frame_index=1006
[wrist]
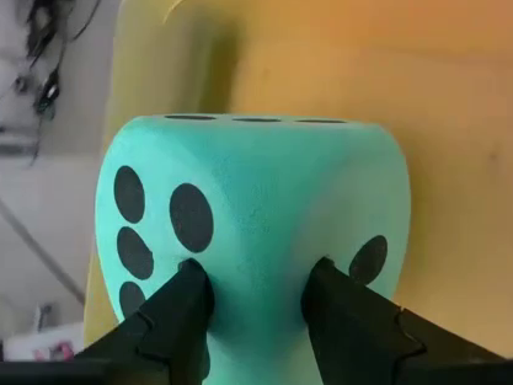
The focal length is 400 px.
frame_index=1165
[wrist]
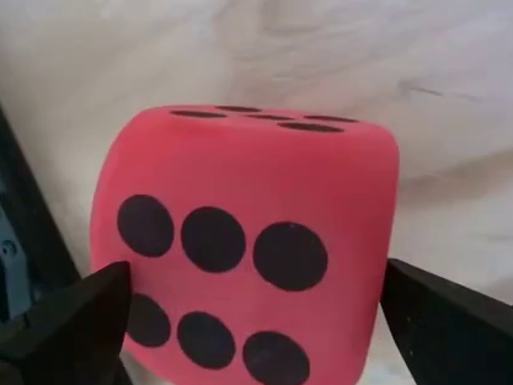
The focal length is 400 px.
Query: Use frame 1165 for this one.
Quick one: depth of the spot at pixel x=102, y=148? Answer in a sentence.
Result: Its depth is about 19.9 cm.
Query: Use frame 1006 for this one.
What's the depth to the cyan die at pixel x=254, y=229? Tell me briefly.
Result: Depth: 9.0 cm.
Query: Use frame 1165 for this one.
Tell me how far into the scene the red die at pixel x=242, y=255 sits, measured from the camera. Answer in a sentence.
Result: It's roughly 9.7 cm from the lens.
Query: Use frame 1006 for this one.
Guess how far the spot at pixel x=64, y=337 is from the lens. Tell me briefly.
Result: About 164.6 cm.
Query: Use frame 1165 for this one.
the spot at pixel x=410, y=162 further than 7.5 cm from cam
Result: Yes.
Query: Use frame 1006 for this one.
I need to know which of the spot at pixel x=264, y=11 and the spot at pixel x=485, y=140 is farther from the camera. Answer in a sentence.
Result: The more distant is the spot at pixel x=264, y=11.
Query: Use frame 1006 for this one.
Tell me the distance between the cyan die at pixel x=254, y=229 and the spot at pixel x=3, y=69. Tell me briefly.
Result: Best guess: 254.3 cm.
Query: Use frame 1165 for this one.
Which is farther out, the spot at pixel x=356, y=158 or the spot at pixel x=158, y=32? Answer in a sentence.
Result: The farther one is the spot at pixel x=158, y=32.
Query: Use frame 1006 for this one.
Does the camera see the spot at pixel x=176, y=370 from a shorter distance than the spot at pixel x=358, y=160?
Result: Yes.
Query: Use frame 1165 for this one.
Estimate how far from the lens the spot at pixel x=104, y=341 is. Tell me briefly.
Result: Maybe 8.4 cm.
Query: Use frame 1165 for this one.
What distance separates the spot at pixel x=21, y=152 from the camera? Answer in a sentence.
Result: It's about 21.6 cm away.
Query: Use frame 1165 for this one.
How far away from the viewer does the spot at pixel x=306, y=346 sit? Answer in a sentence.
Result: The camera is 9.7 cm from the spot at pixel x=306, y=346.
